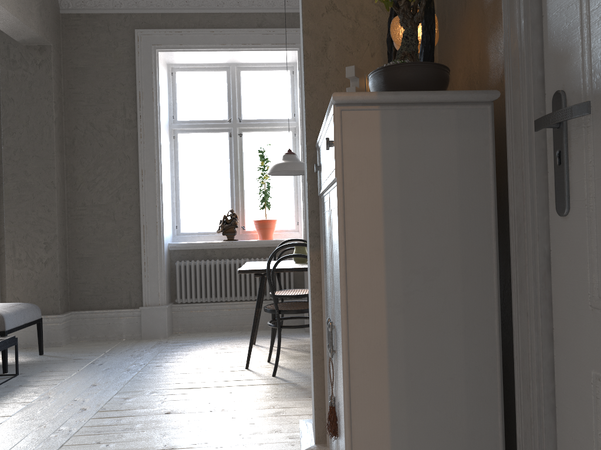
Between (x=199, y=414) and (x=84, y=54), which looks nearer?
(x=199, y=414)

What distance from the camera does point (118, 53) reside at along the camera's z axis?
5.00 metres

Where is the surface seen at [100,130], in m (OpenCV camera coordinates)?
(-2.14, -0.90, 4.99)

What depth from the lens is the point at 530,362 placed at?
1031mm

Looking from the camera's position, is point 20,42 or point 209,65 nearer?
point 20,42

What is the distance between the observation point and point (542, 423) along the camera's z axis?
3.33 feet

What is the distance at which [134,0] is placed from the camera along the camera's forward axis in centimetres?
498

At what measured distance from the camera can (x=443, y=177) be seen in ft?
3.63

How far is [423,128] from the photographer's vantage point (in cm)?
110

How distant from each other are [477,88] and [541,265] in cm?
61

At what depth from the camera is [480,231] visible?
1111mm

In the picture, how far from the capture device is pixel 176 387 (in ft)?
11.1

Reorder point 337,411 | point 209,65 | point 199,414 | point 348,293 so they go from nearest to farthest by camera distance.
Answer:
1. point 348,293
2. point 337,411
3. point 199,414
4. point 209,65

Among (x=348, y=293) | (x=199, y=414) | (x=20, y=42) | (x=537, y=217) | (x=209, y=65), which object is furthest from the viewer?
(x=209, y=65)

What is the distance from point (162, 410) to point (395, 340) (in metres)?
2.28

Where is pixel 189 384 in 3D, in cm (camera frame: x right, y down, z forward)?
(-88, 106, 344)

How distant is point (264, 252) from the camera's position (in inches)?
209

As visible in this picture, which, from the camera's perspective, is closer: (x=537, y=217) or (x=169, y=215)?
(x=537, y=217)

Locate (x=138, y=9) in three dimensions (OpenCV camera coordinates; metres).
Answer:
(-1.78, -2.08, 5.01)

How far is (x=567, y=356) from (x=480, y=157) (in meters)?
0.43

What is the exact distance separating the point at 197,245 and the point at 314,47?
3.76 m

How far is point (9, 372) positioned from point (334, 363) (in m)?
3.52

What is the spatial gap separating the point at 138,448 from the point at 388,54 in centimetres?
208
